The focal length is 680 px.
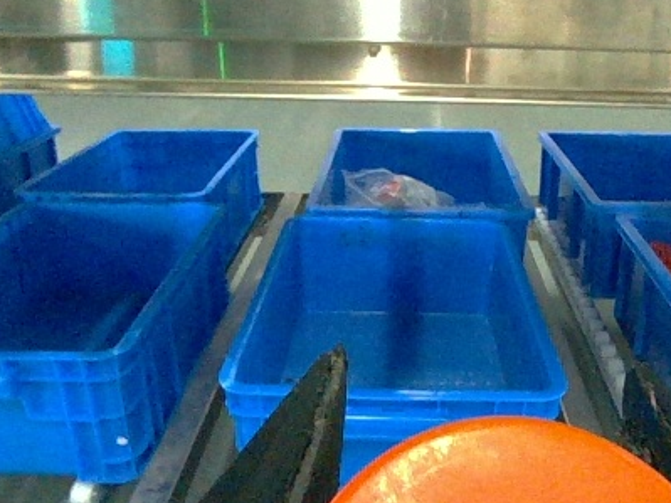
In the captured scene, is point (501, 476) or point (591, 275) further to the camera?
point (591, 275)

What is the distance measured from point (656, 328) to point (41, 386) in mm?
731

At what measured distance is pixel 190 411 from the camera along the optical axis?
0.84m

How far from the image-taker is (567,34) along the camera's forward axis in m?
0.35

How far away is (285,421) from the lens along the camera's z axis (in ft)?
0.30

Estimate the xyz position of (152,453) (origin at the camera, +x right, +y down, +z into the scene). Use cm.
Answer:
(-20.0, 22.2, 77.7)

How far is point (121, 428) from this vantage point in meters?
0.73

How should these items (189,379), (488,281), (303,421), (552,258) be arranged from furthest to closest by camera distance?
1. (552,258)
2. (488,281)
3. (189,379)
4. (303,421)

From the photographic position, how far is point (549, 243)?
4.072ft

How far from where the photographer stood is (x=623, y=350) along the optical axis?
0.97 meters

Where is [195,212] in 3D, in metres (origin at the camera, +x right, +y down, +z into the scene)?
(-0.215, -0.061, 1.072)

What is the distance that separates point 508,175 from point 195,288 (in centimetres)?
57.5

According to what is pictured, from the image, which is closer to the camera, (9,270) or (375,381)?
(375,381)

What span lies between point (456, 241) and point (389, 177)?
0.27m

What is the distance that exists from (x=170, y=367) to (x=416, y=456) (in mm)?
806

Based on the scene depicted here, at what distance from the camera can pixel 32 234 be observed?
1.10 m

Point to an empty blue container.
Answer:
[397, 391]

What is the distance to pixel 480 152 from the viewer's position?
1.42m
